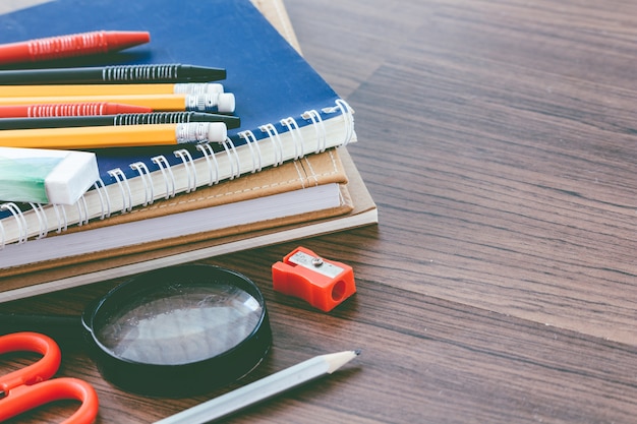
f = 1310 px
the magnifying glass lens at (179, 329) z-depth: 37 centimeters.
the black magnifier rim at (189, 370) depth (from camera): 35 centimeters.
the red pencil sharpener at (313, 279) z-depth: 39 centimeters.
camera-to-pixel (403, 84) distance: 51 centimeters.
pixel (607, 222) camera distance: 42 centimeters.
pixel (547, 189) depth: 43 centimeters.
distance from camera to pixel (604, 181): 44 centimeters.
the red pencil sharpener at (313, 279) ↔ the magnifying glass lens at (179, 329) distance: 4 centimeters.
